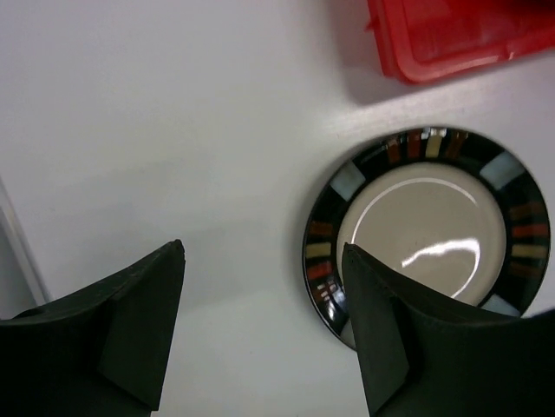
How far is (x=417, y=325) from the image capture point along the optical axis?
7.1cm

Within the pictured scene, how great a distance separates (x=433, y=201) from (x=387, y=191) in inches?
1.81

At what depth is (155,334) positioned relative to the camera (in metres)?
0.11

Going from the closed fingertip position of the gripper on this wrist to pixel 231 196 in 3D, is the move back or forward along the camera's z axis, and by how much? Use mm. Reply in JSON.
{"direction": "forward", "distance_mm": 164}

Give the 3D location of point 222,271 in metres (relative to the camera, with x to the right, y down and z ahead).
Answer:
(-0.056, 0.059, 0.324)

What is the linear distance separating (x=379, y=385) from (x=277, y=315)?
244 mm

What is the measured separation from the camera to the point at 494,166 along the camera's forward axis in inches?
11.68

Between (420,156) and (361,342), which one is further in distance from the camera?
(420,156)

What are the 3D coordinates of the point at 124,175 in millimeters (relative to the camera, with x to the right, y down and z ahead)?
(-142, -31, 308)

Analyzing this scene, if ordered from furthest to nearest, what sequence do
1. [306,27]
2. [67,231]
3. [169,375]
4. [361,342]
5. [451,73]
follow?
[169,375] → [67,231] → [306,27] → [451,73] → [361,342]

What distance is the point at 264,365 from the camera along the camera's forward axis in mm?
342

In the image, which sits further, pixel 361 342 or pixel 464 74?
pixel 464 74

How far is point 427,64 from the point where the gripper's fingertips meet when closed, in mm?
172

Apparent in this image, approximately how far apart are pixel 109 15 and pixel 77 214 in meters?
0.18

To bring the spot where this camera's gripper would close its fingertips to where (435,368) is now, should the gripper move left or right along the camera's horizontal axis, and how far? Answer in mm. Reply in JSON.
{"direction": "right", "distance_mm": 36}

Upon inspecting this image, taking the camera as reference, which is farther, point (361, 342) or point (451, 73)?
point (451, 73)

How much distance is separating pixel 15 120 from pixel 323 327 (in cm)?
34.2

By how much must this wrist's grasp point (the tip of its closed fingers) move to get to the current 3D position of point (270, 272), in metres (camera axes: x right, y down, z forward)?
(-0.003, 0.042, 0.176)

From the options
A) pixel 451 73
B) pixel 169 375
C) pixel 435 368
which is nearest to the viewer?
pixel 435 368

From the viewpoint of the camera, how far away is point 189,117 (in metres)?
0.30

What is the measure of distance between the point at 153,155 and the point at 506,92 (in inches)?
12.77

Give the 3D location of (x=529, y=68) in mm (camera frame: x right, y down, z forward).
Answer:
(222, -126, 301)

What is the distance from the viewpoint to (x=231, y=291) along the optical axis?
12.89 inches

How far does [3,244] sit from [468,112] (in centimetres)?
45.0

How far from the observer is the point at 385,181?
1.003ft

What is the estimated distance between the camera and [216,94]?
0.30 m

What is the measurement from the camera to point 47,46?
0.29m
